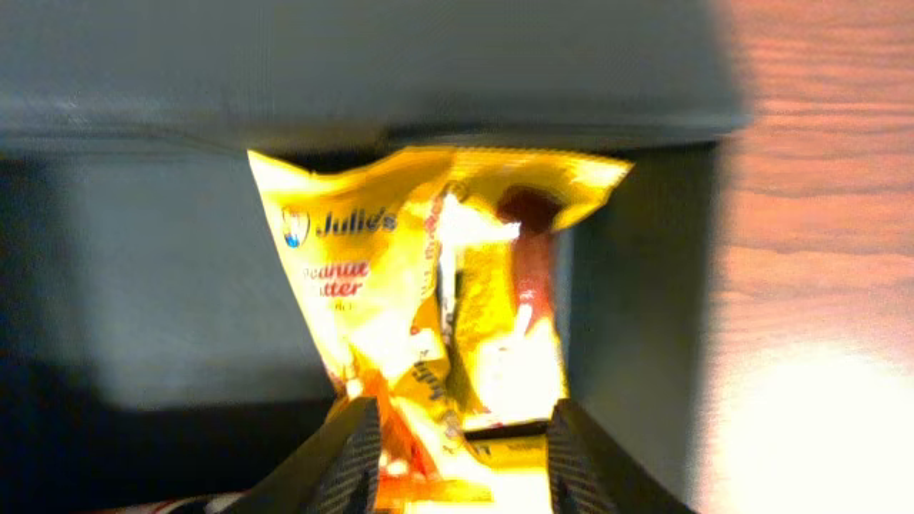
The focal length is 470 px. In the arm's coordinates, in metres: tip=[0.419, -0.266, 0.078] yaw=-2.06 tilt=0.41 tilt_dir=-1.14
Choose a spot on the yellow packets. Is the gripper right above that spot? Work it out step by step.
Yellow packets: pixel (370, 271)
Going straight down, the gripper lands at: (418, 351)
Gap right in the image: about -0.015 m
Gap up in the image: about 0.025 m
Image right, in the arm's axes = (cos(yaw), sin(yaw)) = (cos(-2.06), sin(-2.06)) = (-0.470, -0.883)
Image up, in the arm's axes = (-sin(yaw), cos(yaw)) = (0.883, -0.470)
Move = gap right * image right + gap up * image up = -0.015 * (-0.470, -0.883) + 0.025 * (0.883, -0.470) = (0.029, 0.001) m
Goal = tip + move = (0.419, -0.266) + (0.029, 0.001) = (0.448, -0.265) m
Distance to move = sqrt(0.029^2 + 0.001^2) = 0.029 m
Lined up (within 0.02 m)? 0.029 >= 0.02, so no
